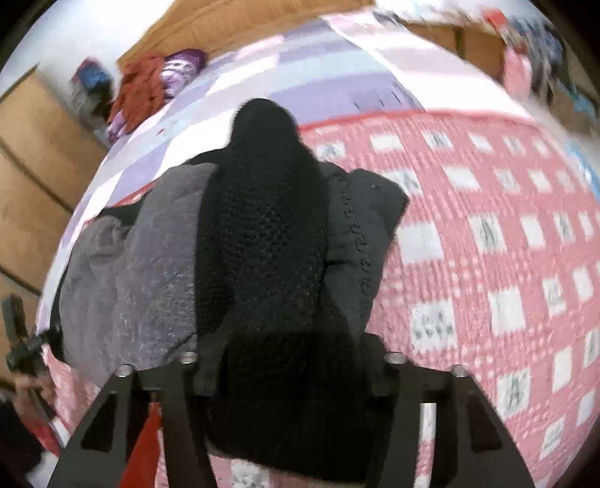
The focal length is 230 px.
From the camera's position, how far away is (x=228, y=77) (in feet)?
2.563

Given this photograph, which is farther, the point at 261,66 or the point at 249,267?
the point at 261,66

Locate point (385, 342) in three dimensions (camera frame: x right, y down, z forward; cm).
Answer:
(7.7, 7.4, 17.2)

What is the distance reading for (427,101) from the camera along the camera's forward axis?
30.6 centimetres

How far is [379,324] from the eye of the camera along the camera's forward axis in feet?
0.592

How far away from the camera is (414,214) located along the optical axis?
21.5 cm

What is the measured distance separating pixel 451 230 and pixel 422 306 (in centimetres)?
8.7

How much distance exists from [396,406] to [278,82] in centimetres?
72.4

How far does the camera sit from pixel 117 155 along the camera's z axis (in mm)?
907

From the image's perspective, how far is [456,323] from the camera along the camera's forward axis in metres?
0.156

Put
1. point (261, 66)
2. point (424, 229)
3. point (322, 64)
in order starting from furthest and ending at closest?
point (261, 66) → point (322, 64) → point (424, 229)

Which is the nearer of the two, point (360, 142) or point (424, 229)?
point (424, 229)

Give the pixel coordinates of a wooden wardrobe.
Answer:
[34, 169]

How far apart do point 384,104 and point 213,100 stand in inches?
24.15

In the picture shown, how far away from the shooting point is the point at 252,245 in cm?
9.7

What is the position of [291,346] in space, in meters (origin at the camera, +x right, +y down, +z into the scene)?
(-0.001, 0.033, 0.078)

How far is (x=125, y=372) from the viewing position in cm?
6.1

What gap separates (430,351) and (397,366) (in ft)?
0.396
